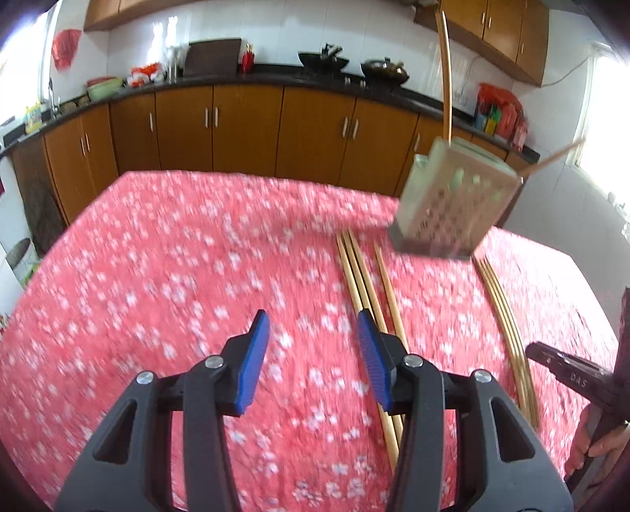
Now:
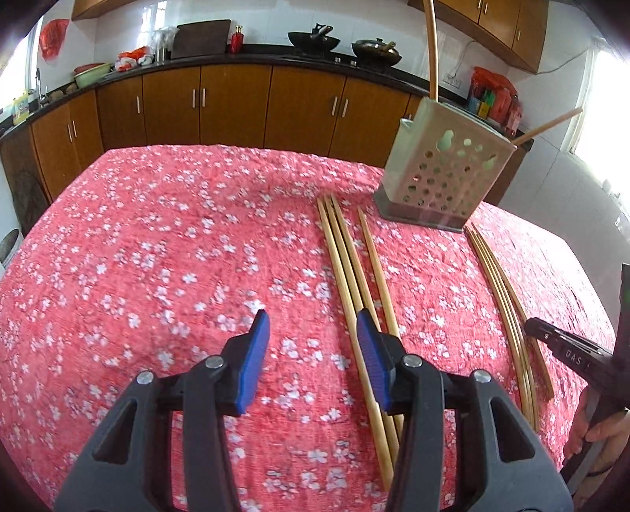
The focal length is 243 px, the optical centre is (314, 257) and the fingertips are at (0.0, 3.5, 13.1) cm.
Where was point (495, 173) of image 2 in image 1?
[502, 204]
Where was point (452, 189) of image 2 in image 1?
[462, 223]
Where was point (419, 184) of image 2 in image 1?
[431, 221]
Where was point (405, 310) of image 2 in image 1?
[417, 340]
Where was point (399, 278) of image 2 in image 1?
[411, 310]
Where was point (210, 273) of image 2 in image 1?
[239, 307]
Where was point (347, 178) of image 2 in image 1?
[363, 211]
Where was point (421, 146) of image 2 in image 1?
[434, 185]
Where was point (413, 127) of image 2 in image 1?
[427, 167]
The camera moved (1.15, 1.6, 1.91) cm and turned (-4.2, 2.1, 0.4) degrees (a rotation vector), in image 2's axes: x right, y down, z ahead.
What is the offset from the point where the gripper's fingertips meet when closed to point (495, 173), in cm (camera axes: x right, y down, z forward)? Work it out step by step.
Same point in image 1: (502, 204)
Lens distortion: too large to triangulate
Estimated depth: about 21.4 cm
Right of the camera: about 21.5 cm
Down from the camera: about -9.9 cm
Offset = (right, down, depth) - fingertips = (21.5, -9.9, 21.4) - (0.0, 3.5, 13.1) = (21.5, -13.4, 8.3) cm
Between the fingers? no
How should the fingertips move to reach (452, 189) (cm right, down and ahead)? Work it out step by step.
Same point in image 1: (462, 223)
Lens distortion: too large to triangulate
Estimated depth: about 23.6 cm
Right of the camera: about 15.8 cm
Down from the camera: about -7.7 cm
Offset = (right, down, depth) - fingertips = (15.8, -7.7, 23.6) - (0.0, 3.5, 13.1) = (15.8, -11.2, 10.5) cm
Between the fingers? no
